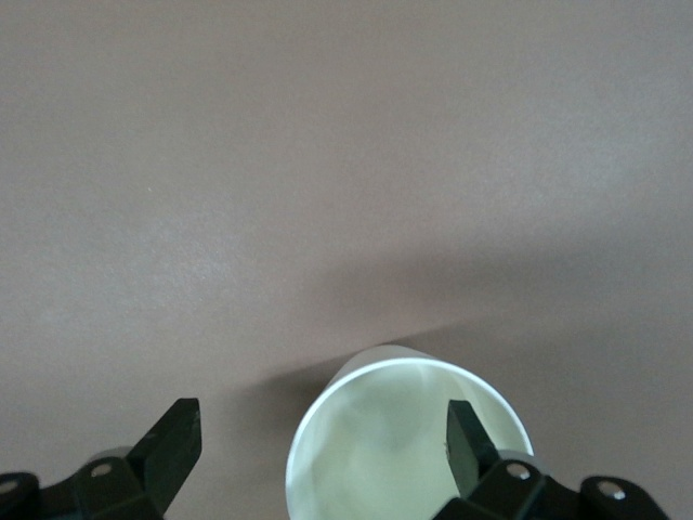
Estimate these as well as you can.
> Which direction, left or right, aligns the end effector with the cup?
right
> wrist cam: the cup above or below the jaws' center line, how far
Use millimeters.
down: 32
